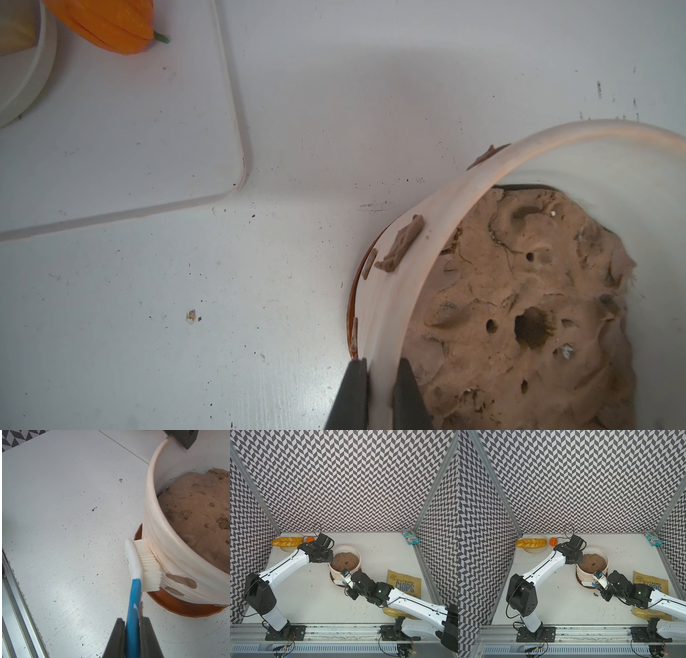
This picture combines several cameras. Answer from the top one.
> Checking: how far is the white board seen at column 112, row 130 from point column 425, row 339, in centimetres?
29.4 cm
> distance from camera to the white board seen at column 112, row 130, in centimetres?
20.8 cm
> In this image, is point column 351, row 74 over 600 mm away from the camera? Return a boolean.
False
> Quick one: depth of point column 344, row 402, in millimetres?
68 mm
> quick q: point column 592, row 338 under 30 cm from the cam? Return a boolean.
True
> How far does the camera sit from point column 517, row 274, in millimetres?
133 mm
